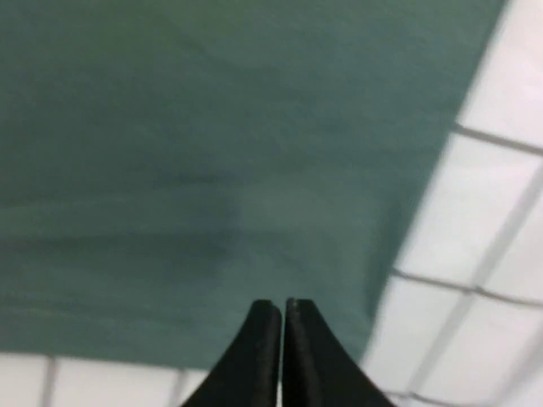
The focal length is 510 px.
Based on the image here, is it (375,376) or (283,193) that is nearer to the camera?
(283,193)

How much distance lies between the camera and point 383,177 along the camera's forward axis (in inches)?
5.40

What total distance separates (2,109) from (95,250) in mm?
42

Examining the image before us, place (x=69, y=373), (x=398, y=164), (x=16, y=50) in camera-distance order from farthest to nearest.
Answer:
(x=69, y=373)
(x=398, y=164)
(x=16, y=50)

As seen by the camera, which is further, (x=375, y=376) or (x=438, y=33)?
(x=375, y=376)

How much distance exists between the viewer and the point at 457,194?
144 millimetres

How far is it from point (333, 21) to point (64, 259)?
0.09m

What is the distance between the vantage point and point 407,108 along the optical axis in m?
0.13

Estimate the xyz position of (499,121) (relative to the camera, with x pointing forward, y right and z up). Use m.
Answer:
(0.136, 0.060, 0.022)

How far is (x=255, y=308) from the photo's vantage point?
4.26 inches

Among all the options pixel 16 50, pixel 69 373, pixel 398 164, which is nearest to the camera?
pixel 16 50

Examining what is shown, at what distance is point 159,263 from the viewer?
0.14 m

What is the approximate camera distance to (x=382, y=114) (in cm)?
12.9

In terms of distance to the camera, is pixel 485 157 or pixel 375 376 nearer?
pixel 485 157

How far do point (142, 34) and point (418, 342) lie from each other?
0.12 m

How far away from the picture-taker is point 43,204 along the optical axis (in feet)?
0.43

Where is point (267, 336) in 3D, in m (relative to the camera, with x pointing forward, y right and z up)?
(0.095, -0.001, -0.025)

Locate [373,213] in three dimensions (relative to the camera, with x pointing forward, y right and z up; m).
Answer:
(0.142, 0.028, -0.003)

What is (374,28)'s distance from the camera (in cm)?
12.0

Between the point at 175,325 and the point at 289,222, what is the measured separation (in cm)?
4.9

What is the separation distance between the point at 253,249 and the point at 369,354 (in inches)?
2.26

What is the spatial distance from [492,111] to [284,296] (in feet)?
0.25

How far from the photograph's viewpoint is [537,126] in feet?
0.45
